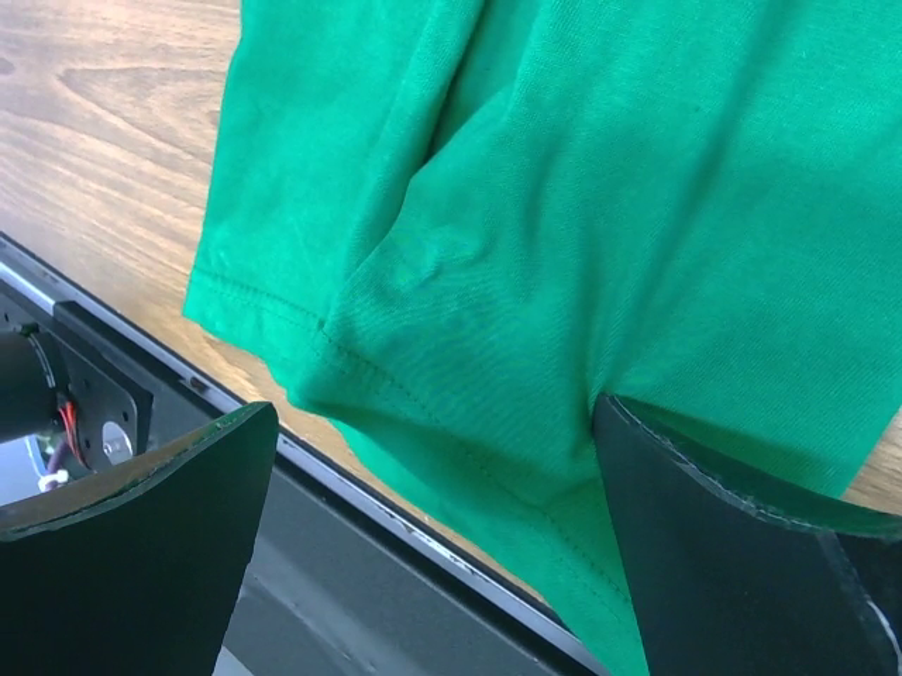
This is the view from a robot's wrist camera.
Measured from the fingertips, the green t-shirt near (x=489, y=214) is 5cm away.
